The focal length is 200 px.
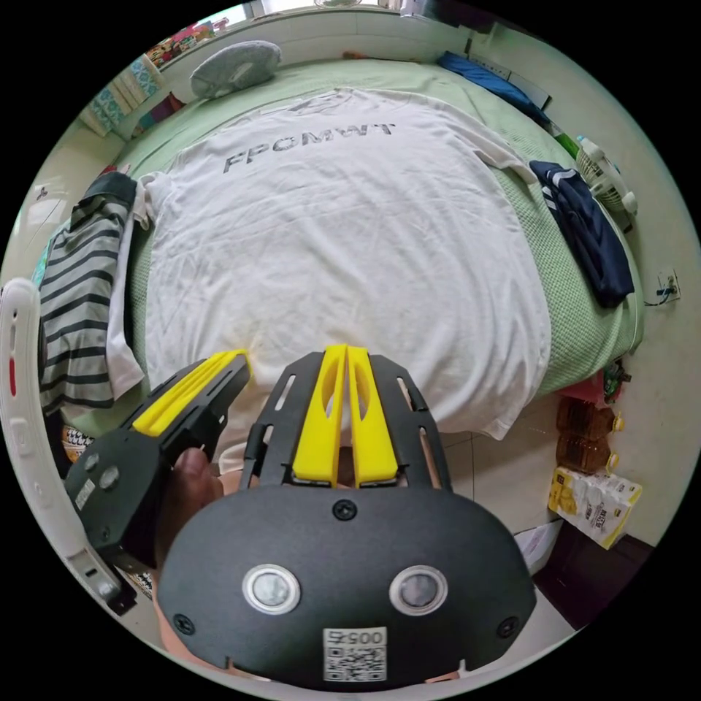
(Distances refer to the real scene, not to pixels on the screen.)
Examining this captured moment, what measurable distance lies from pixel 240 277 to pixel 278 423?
214mm

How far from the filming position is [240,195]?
22.2cm

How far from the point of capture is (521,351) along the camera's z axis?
0.614ft

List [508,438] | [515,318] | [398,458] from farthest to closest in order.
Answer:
[508,438] > [515,318] > [398,458]

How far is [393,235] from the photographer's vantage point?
20.1 centimetres

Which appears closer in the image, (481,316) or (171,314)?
(481,316)

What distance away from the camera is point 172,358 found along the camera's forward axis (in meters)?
0.223

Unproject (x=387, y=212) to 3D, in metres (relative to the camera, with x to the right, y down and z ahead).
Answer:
(0.044, -0.166, 0.202)

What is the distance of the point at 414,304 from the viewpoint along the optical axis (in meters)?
0.197

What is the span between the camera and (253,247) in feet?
0.713

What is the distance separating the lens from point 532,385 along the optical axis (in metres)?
0.201

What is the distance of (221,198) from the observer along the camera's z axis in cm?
22.4

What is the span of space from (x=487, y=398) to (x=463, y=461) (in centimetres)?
72.6

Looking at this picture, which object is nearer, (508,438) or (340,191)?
(340,191)

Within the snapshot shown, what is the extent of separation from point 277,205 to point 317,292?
144 mm

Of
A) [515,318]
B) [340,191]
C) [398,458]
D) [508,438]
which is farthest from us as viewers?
[508,438]

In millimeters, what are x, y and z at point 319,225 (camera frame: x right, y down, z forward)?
(-35, -152, 210)

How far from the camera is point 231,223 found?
22.1 cm

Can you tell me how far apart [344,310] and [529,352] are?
0.223 m

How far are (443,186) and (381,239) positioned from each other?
126mm

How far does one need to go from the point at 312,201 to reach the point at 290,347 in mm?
186

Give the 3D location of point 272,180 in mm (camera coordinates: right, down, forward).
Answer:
(-111, -252, 219)
